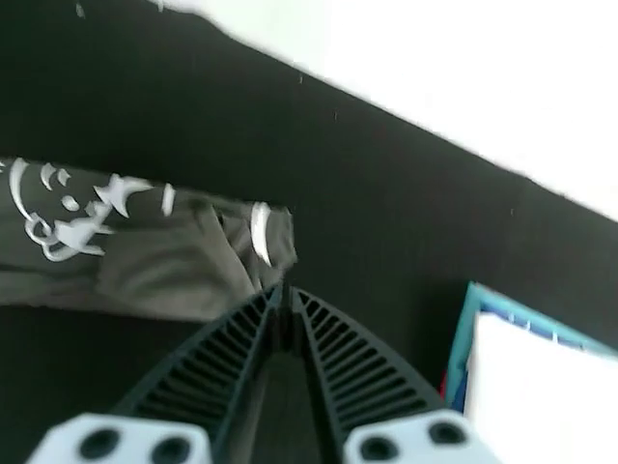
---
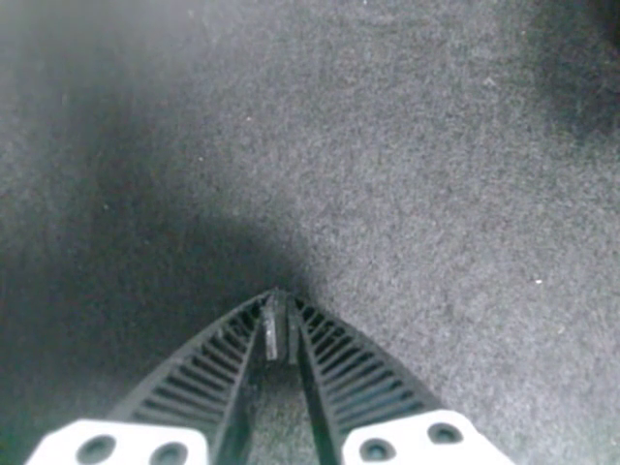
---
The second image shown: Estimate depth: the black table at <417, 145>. Looks like 13.1 cm.
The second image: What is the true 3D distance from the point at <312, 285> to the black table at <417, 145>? About 5.2 cm apart.
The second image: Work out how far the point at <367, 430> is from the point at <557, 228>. I get 9.2 cm.
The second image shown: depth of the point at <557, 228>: Close to 13.1 cm.
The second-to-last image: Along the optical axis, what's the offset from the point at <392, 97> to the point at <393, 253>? Looks like -8.2 cm.
